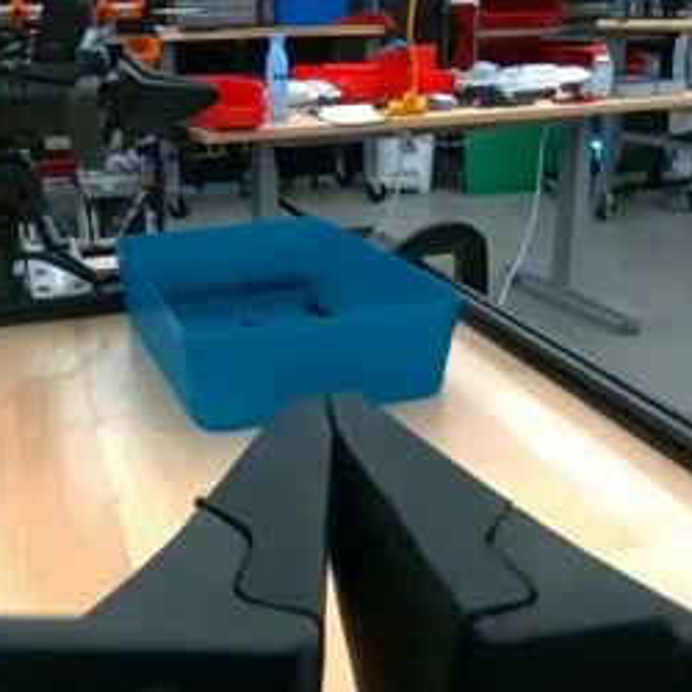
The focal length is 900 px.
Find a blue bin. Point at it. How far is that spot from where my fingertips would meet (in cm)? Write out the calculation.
Where the fingertips would meet: at (320, 429), depth: about 10.9 cm
Blue bin: at (305, 6), depth: about 406.2 cm
Ahead = object depth - fingertip depth = 406.2 - 10.9 = 395.3 cm
Right of the fingertips: about 31.7 cm
Down from the fingertips: about -123.8 cm
Total distance = sqrt(ahead^2 + right^2 + down^2) = sqrt(395.3^2 + 31.7^2 + (-123.8)^2) = 415.4 cm
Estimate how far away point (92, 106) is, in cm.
60.3
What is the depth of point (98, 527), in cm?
44.6
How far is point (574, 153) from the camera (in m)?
3.046
